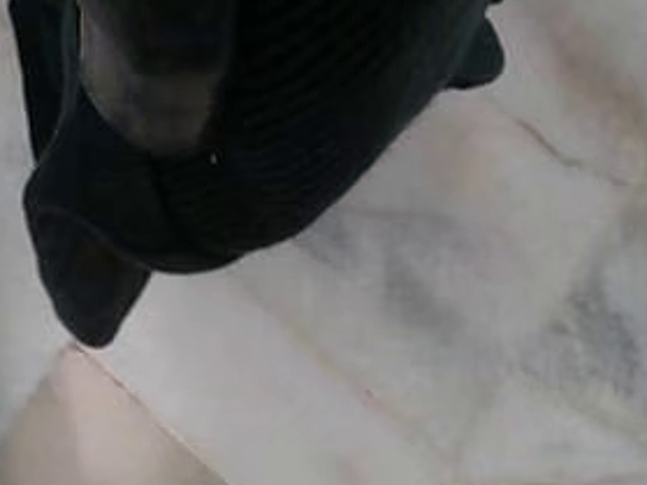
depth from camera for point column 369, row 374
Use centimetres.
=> 68.1
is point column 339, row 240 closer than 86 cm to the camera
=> yes
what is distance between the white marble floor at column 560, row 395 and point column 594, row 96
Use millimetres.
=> 215
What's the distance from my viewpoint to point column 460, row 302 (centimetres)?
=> 68.1
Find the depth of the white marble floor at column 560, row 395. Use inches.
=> 27.8
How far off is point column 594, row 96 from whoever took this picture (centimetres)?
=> 66.5
